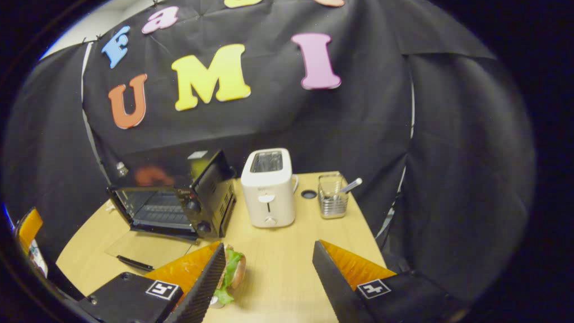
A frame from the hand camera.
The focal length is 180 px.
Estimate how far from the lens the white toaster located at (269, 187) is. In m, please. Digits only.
0.420
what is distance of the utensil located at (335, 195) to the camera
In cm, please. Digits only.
49.2
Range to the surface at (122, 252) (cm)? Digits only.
30.6
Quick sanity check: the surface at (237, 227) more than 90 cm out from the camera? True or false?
False
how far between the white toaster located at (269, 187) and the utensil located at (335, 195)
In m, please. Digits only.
0.197
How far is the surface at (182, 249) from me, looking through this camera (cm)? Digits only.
36.4
